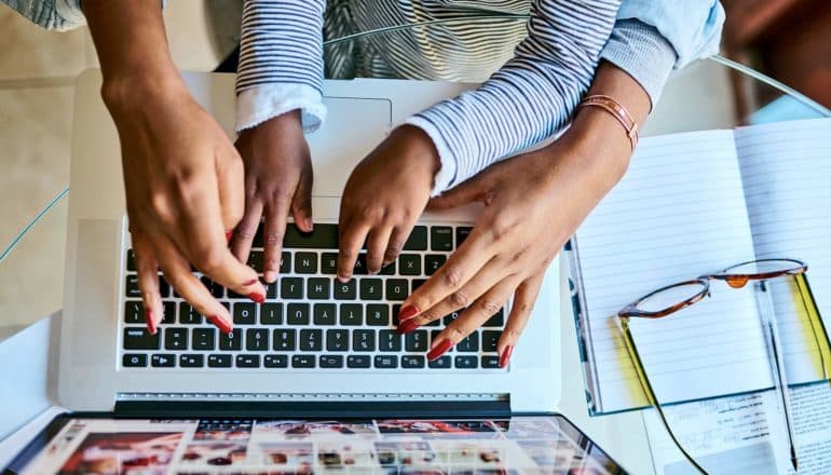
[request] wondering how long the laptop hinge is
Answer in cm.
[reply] about 27.8 cm
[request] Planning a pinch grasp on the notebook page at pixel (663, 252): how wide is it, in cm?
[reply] about 13.9 cm
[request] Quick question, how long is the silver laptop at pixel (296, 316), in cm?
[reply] about 35.4 cm
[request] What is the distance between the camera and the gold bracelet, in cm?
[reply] about 70.7 cm
